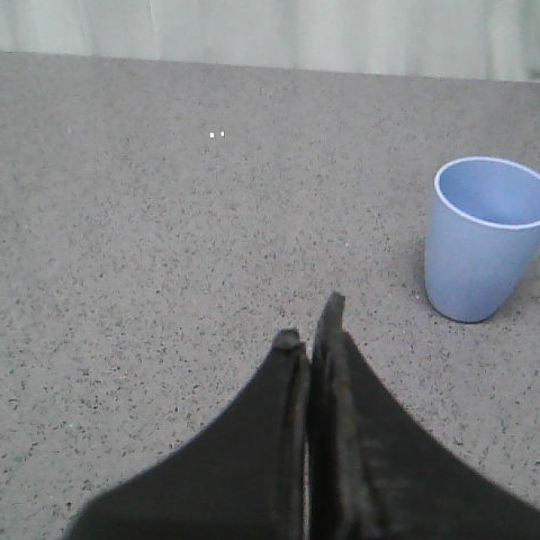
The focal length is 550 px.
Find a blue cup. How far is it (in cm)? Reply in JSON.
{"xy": [494, 210], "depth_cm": 40.5}
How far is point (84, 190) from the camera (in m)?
0.515
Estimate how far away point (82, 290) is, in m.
0.420
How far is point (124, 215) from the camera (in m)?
0.490
